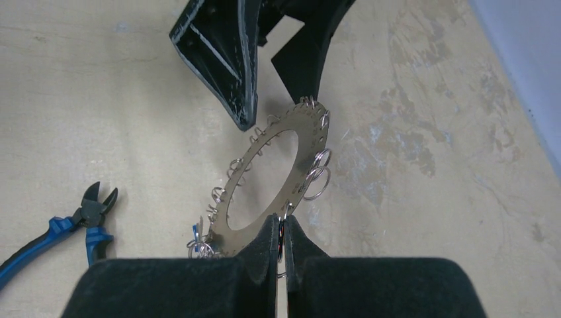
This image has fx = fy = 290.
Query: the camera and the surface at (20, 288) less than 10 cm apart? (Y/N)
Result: N
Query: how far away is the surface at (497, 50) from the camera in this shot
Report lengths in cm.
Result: 44.1 cm
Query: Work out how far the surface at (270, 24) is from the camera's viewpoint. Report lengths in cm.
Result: 27.7 cm
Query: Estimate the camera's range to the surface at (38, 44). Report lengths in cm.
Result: 33.0 cm
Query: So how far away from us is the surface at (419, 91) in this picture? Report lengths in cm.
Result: 39.3 cm
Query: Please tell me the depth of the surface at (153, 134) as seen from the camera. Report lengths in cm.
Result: 31.8 cm
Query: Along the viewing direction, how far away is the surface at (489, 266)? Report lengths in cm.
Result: 33.3 cm
